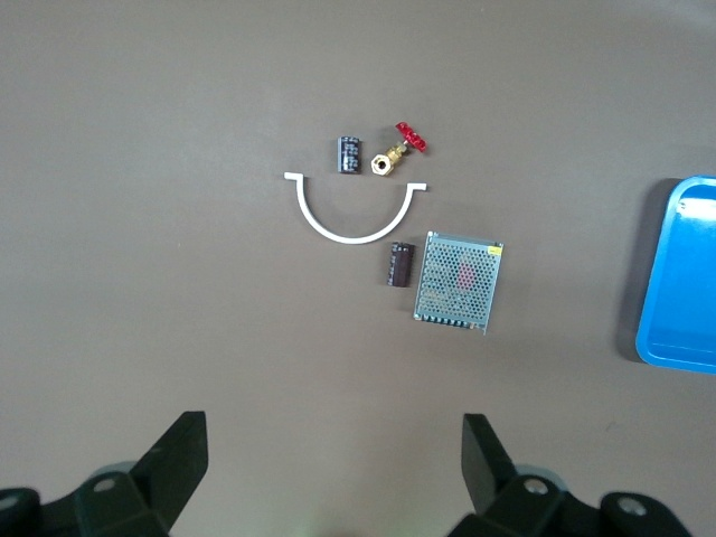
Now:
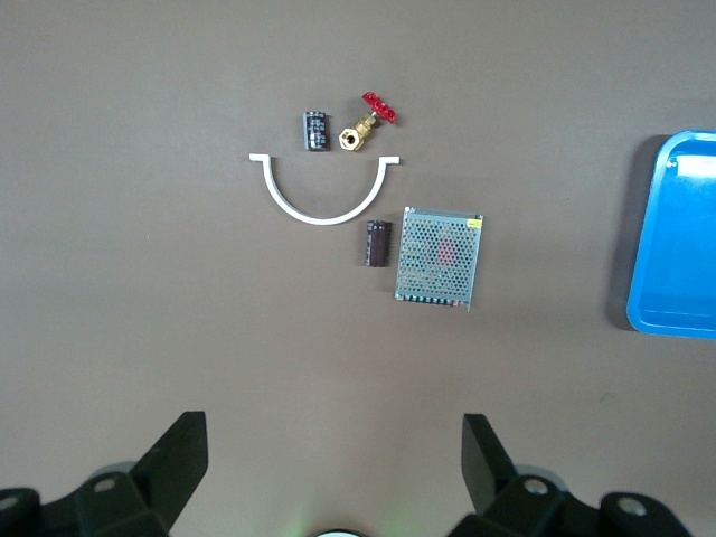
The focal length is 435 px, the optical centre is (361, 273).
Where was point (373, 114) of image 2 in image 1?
[404, 143]
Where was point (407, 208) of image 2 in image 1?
[431, 233]
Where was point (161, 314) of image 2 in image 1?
[185, 321]
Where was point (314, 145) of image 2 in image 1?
[347, 168]
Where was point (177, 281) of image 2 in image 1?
[203, 289]
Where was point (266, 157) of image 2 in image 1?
[300, 176]
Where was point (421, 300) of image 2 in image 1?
[438, 321]
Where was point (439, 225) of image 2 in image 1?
[461, 250]
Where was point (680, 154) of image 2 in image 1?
[690, 198]
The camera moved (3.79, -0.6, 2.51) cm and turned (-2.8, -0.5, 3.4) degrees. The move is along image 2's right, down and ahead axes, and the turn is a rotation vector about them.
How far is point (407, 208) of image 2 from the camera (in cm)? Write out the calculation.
Match in image 1: (431, 233)
Lens distortion: small
With the camera's turn undone = (431, 233) rotated by (2.8, 0.5, -3.4) degrees = (432, 207)
Shift in x = 432 - 407 = 25 px
Pixels from centre = 432 - 361 = 71 px
Depth = (focal length · move right - pixels from centre · move ahead) / shift = (435 · 3.79 - 71 · 2.51) / 25 = (1648.65 - 178.21) / 25 = 1470.44 / 25 = 58.8 cm
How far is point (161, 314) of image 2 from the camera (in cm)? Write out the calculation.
Match in image 1: (185, 321)
Lens distortion: small
With the camera's turn undone = (185, 321) rotated by (2.8, 0.5, -3.4) degrees = (193, 310)
Shift in x = 193 - 161 = 32 px
Pixels from centre = 193 - 361 = -168 px
Depth = (focal length · move right - pixels from centre · move ahead) / shift = (435 · 3.79 - (-168) · 2.51) / 32 = (1648.65 - (-421.68)) / 32 = 2070.33 / 32 = 64.7 cm
